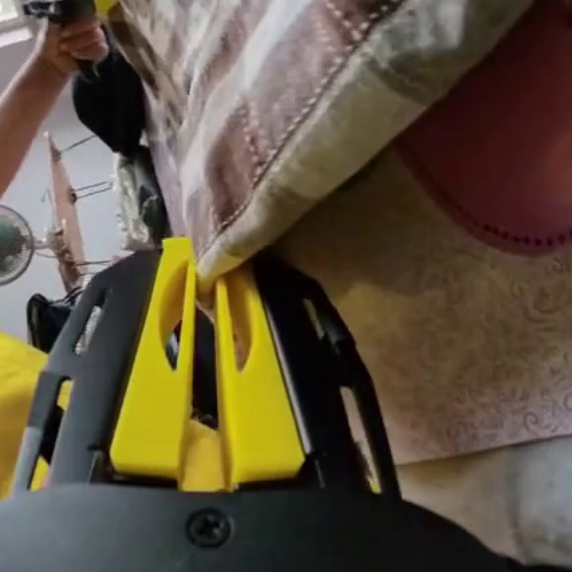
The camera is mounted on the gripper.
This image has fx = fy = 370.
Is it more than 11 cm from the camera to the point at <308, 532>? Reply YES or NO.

NO

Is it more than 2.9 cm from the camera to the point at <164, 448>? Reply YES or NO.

YES

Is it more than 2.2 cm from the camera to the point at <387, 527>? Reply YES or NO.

YES

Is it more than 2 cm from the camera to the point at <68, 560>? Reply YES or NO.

YES

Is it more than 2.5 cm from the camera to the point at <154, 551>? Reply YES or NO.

YES

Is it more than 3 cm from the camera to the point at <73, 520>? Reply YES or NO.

YES

